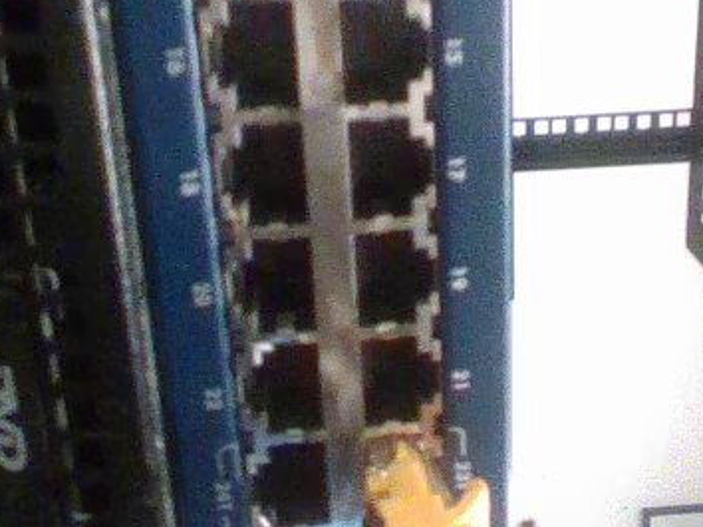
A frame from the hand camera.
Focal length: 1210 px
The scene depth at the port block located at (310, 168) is 145 mm.
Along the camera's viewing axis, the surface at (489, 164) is 145 mm out.
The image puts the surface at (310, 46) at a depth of 140 mm.
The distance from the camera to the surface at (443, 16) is 139 mm.
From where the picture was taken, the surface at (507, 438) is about 159 mm away.
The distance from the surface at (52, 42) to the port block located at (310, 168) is 32 mm.
